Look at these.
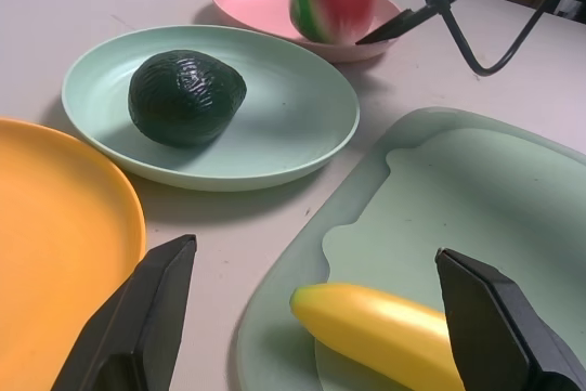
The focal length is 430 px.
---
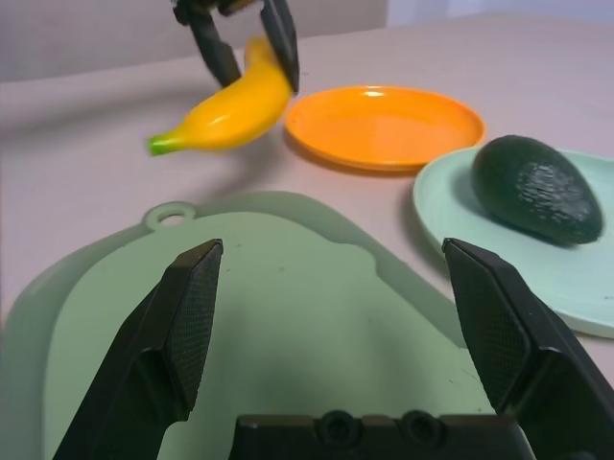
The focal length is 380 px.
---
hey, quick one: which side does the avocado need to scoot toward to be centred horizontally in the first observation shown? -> Right.
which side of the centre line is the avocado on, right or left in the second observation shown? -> Right.
